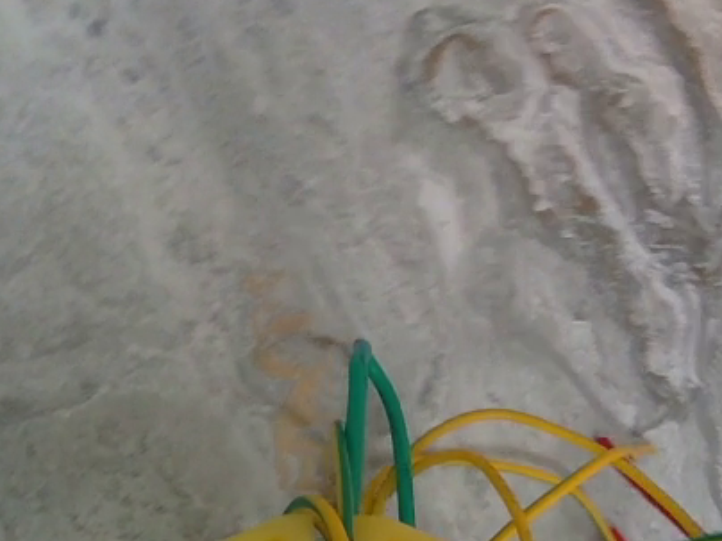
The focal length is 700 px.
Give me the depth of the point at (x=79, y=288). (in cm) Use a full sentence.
The z-distance from the camera to the point at (x=79, y=288) is 10 centimeters.
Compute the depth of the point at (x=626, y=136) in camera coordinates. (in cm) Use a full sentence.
Looking through the camera, the point at (x=626, y=136) is about 16 centimeters away.
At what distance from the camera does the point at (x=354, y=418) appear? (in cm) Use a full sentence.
The camera sees the point at (x=354, y=418) at a depth of 12 centimeters.
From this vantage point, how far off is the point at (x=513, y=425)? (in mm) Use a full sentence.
Relative to the camera, the point at (x=513, y=425) sits at a depth of 140 millimeters.
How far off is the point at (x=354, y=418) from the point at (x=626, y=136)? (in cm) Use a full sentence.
The point at (x=626, y=136) and the point at (x=354, y=418) are 9 centimeters apart.
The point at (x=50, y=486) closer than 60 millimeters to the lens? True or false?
false
